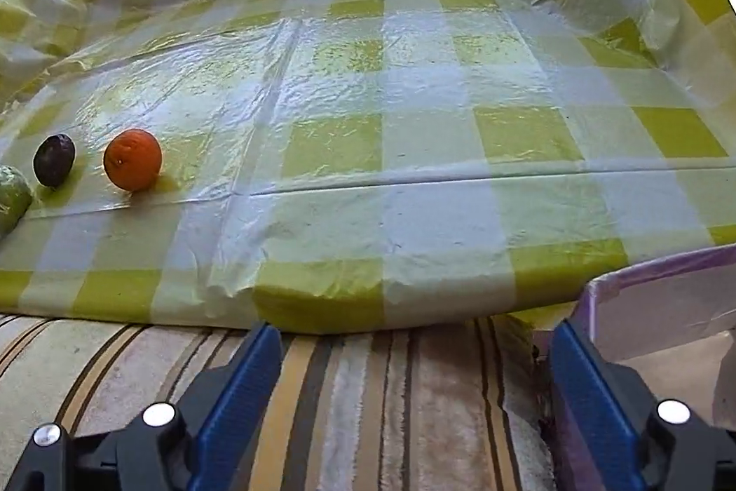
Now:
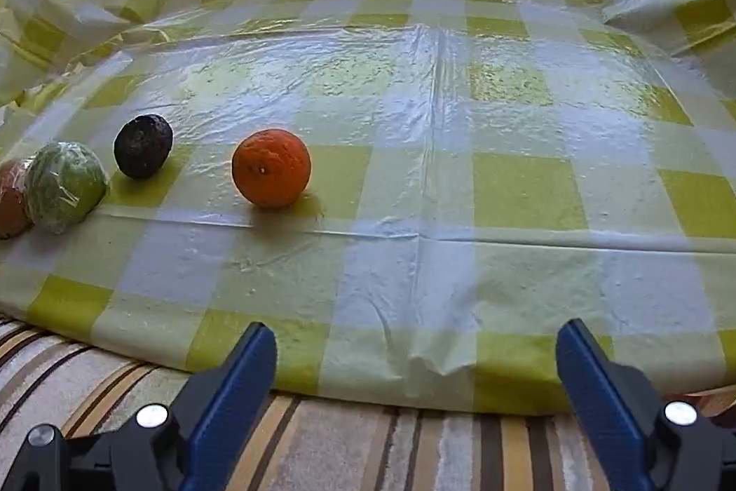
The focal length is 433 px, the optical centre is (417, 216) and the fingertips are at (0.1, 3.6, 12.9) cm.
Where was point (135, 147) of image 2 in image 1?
[46, 161]
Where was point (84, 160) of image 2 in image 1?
[11, 177]
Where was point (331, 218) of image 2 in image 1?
[177, 191]
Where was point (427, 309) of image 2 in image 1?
[228, 249]
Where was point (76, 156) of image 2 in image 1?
[5, 175]
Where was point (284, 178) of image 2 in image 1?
[135, 165]
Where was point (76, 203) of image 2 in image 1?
[7, 212]
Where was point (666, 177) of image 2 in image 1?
[481, 115]
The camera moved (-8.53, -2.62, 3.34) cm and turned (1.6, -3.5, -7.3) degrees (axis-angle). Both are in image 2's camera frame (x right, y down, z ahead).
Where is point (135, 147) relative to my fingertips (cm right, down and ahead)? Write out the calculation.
Same point in image 1: (46, 161)
Lens distortion: too large to triangulate
Depth by eye ≈ 21.4 cm
Right of the camera ≈ -16.6 cm
Down from the camera ≈ -4.1 cm
From the fingertips = (right, down, depth) - fingertips = (-16.6, -4.1, 21.4) - (0.1, 3.6, 12.9) = (-16.7, -7.7, 8.5) cm
If I closed now, would that point be between the fingertips? no
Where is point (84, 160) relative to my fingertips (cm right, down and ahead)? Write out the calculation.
Same point in image 1: (11, 177)
Lens distortion: too large to triangulate
Depth by eye ≈ 19.9 cm
Right of the camera ≈ -19.7 cm
Down from the camera ≈ -3.4 cm
From the fingertips = (right, down, depth) - fingertips = (-19.7, -3.4, 19.9) - (0.1, 3.6, 12.9) = (-19.8, -7.0, 7.0) cm
If I closed now, would that point be between the fingertips? no
